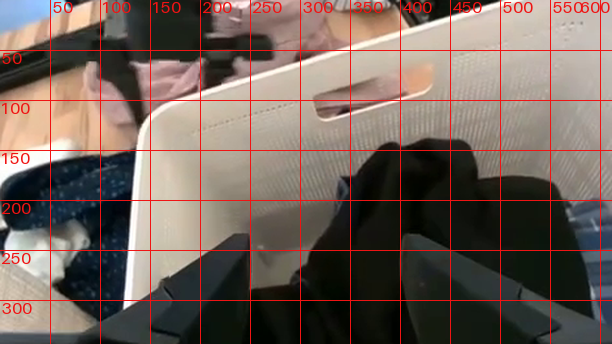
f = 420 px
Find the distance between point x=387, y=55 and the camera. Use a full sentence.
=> From where the picture was taken, point x=387, y=55 is about 26.4 cm away.
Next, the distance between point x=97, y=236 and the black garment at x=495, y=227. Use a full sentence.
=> Going straight from point x=97, y=236 to the black garment at x=495, y=227 covers 38.5 cm.
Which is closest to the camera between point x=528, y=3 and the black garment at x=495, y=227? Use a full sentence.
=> For point x=528, y=3 versus the black garment at x=495, y=227, closer to the camera is the black garment at x=495, y=227.
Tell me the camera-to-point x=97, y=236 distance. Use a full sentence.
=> From the lens, point x=97, y=236 is about 42.9 cm away.
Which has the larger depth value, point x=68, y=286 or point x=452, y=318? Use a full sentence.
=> Between point x=452, y=318 and point x=68, y=286, the one that lies farther from the camera is point x=68, y=286.
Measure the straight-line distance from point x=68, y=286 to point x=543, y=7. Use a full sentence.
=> Between point x=68, y=286 and point x=543, y=7, the distance is 46.4 cm.
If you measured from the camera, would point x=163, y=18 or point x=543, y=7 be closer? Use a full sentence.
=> Looking at point x=163, y=18 and point x=543, y=7, what sits nearer the lens is point x=543, y=7.
